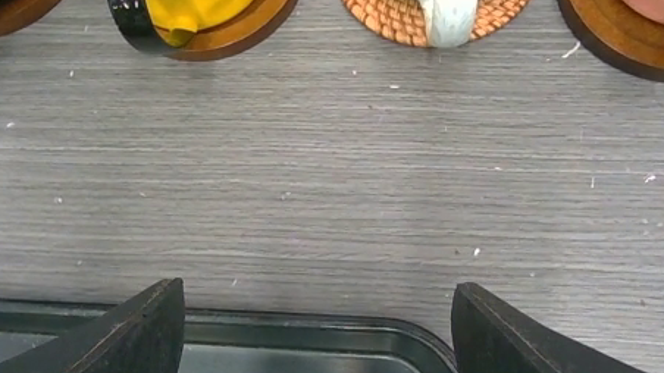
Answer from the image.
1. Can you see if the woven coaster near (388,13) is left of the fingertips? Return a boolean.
False
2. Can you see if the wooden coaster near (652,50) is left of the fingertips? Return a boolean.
False
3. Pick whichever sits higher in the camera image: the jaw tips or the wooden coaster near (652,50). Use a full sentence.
The wooden coaster near (652,50) is higher in the camera image.
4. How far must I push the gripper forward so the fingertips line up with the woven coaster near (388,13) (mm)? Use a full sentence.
Depth-wise, along the approach, the woven coaster near (388,13) lies in front of the fingers by 185 millimetres.
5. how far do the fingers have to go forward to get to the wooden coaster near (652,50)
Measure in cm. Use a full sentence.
Looking down the gripper's axis, the fingertips are behind the wooden coaster near (652,50) by 15.0 centimetres.
